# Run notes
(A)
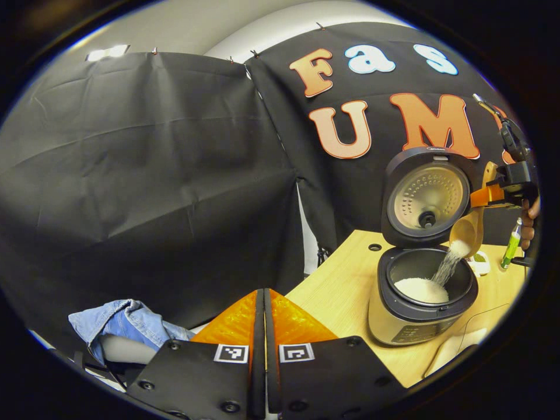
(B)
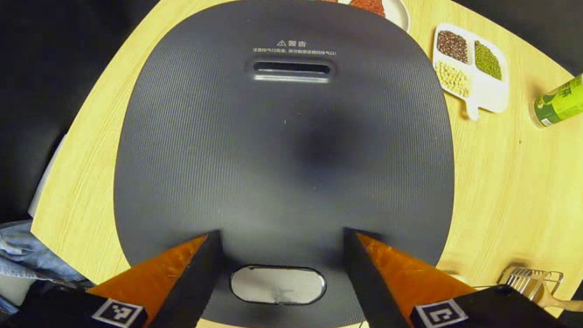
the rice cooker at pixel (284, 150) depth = 155 millimetres.
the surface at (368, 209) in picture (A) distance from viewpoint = 904 millimetres.
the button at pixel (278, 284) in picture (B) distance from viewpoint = 153 millimetres.
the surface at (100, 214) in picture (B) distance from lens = 346 millimetres.
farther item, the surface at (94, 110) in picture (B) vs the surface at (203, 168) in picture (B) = The surface at (94, 110) in picture (B).
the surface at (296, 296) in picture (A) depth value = 529 millimetres.
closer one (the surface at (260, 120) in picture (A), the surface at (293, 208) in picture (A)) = The surface at (260, 120) in picture (A).
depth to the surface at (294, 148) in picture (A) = 1090 millimetres.
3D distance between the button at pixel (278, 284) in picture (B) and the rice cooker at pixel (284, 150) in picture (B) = 91 millimetres.
